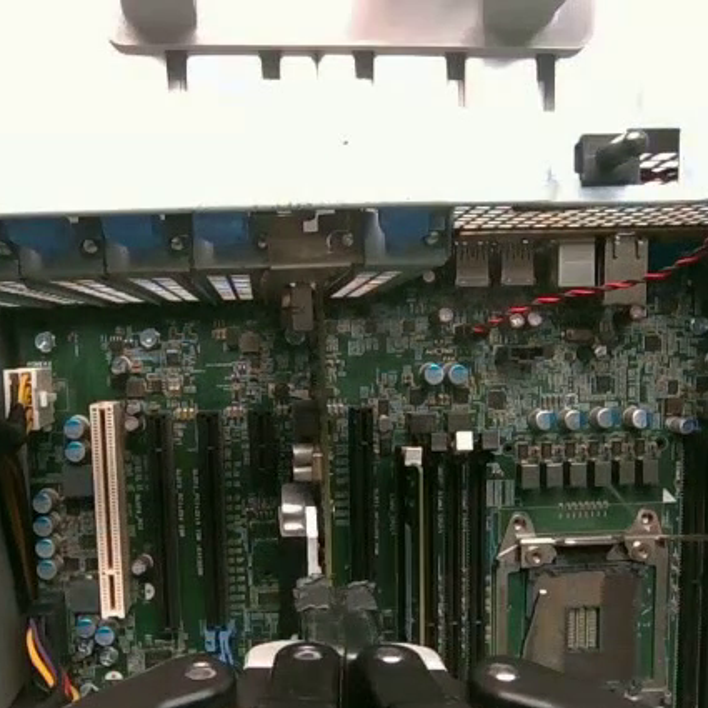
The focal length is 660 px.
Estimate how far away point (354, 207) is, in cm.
11.8
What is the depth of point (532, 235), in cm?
24.0
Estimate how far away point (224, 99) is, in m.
0.275
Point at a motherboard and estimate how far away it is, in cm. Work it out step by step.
Position in the image: (452, 482)
Endpoints: (29, 452), (702, 476)
Size in pixels = √((702 − 29)² + (476 − 452)²) = 673 px
Real size ≈ 28.3 cm
Depth = focal length × real size / size in pixels = 660 × 28.3 / 673 = 27.8 cm
